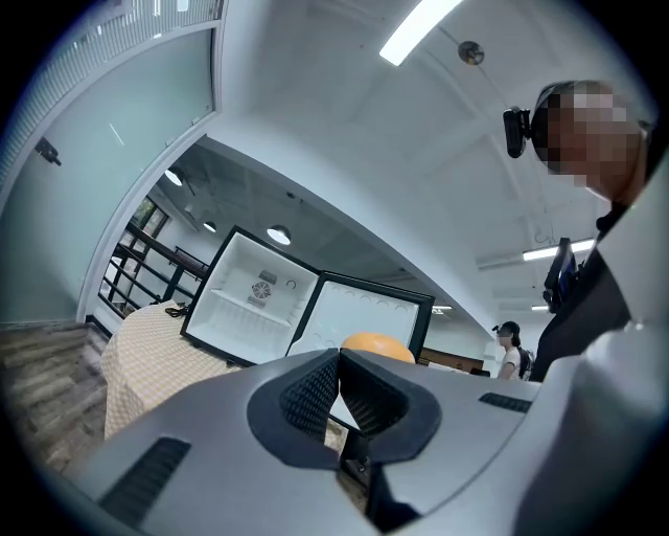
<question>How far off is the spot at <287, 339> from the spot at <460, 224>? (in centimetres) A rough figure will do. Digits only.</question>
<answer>358</answer>
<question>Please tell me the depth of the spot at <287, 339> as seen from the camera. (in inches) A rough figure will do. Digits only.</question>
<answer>23</answer>
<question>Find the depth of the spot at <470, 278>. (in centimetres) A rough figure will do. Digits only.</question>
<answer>297</answer>
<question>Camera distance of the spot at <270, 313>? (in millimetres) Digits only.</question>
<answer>759</answer>
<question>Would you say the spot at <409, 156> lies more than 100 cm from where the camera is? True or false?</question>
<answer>true</answer>
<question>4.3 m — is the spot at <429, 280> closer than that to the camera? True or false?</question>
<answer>true</answer>
